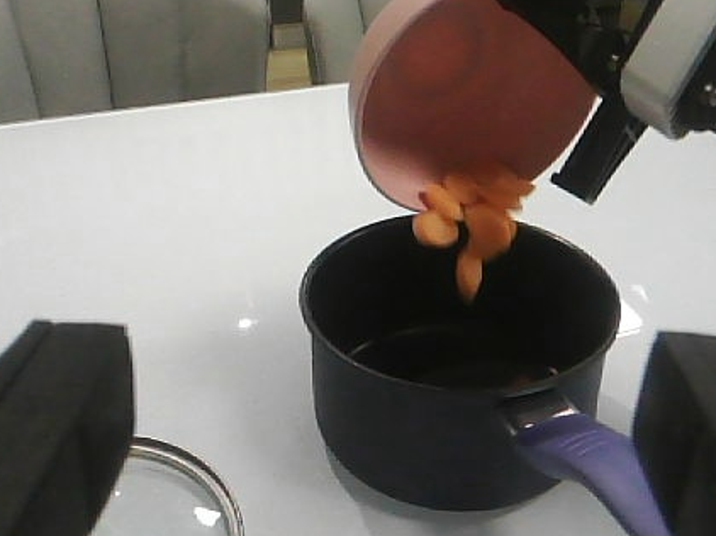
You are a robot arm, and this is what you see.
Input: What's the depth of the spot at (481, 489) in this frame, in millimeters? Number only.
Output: 421
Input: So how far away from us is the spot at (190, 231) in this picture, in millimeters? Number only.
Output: 685
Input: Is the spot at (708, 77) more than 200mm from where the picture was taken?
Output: yes
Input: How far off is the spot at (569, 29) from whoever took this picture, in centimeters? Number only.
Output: 35.8
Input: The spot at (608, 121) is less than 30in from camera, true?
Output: yes
